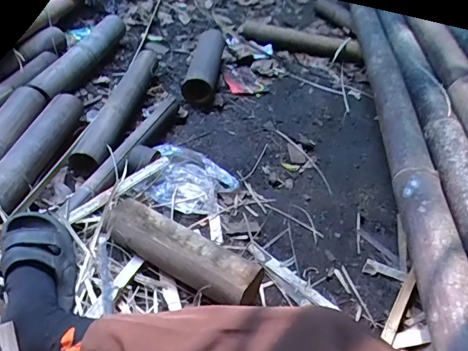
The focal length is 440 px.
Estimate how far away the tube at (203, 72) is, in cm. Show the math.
Edge pixels: (211, 29), (194, 106)
Real size ~ 23.2 cm
Size in pixels = sqrt((211 - 194)**2 + (106 - 29)**2) = 79 px
Depth = focal length * real size / size in pixels = 440 * 23.2 / 79 = 129.2 cm
